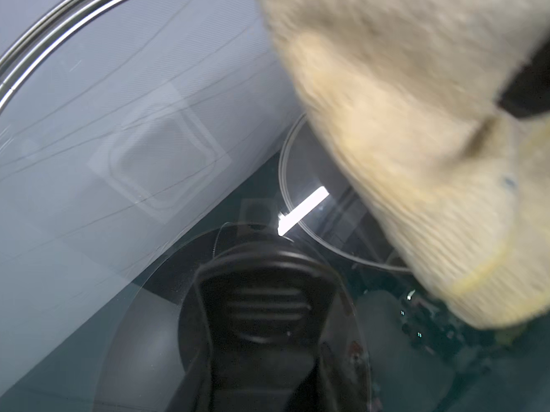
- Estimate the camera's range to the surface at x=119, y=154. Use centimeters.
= 38.6
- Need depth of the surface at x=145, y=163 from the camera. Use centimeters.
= 41.2
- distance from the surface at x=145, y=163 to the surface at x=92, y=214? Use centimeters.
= 10.2
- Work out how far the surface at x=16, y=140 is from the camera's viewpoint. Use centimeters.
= 30.8
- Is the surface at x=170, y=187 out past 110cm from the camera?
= no
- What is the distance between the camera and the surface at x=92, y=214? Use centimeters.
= 39.5
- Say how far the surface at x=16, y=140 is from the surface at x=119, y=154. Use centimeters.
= 11.0
